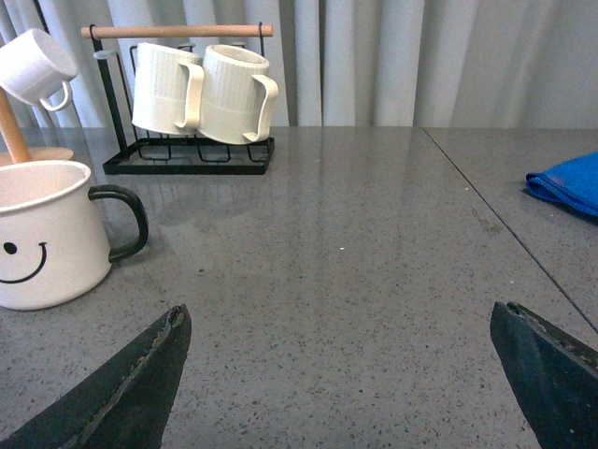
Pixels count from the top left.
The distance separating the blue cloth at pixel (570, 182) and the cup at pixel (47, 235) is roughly 0.49 metres.
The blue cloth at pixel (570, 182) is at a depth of 0.40 metres.
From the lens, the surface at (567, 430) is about 0.07 metres away.
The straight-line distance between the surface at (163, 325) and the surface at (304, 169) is 0.44 metres.
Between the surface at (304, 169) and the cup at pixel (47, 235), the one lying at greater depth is the surface at (304, 169).
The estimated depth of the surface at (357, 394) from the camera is 0.21 metres.
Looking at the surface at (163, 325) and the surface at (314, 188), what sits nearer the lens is the surface at (163, 325).
